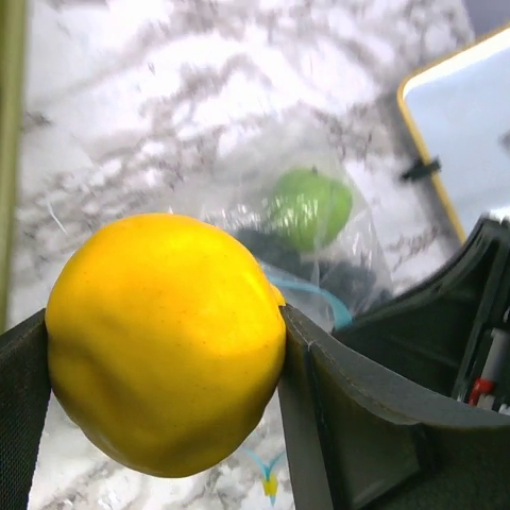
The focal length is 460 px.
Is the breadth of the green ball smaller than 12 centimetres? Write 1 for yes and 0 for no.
1

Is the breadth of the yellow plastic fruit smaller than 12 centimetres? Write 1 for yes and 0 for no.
1

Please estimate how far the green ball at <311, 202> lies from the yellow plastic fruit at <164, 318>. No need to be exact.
My estimate is 29 centimetres.

